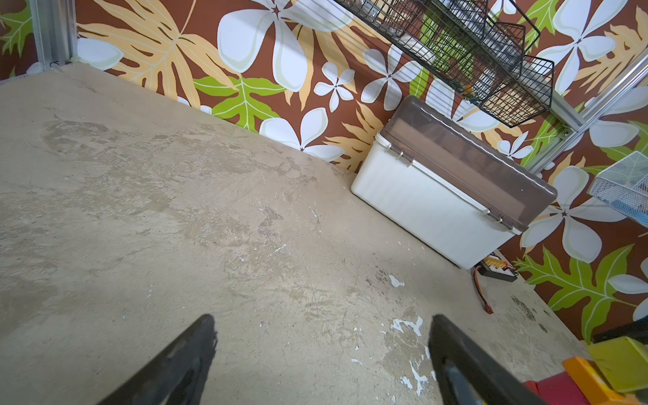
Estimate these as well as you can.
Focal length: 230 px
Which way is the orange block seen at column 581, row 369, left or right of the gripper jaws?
Right.
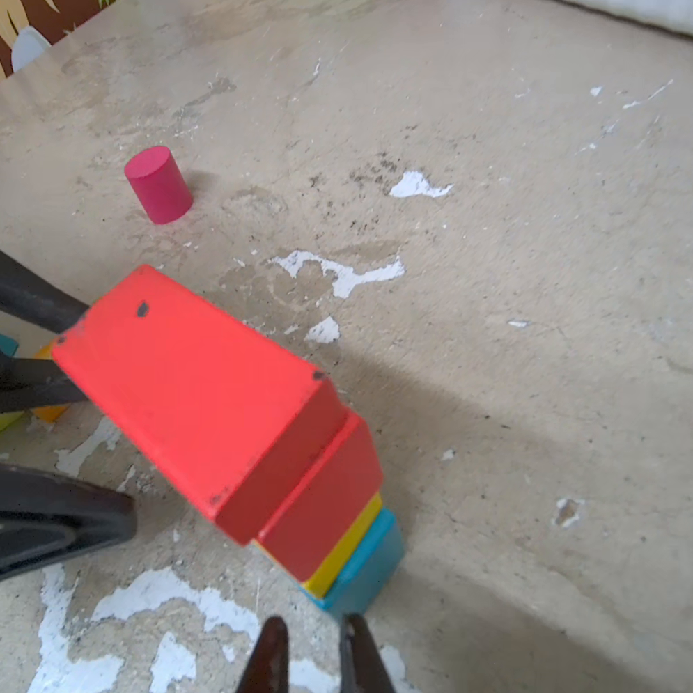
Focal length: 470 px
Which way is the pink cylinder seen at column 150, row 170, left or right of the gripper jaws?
Left.
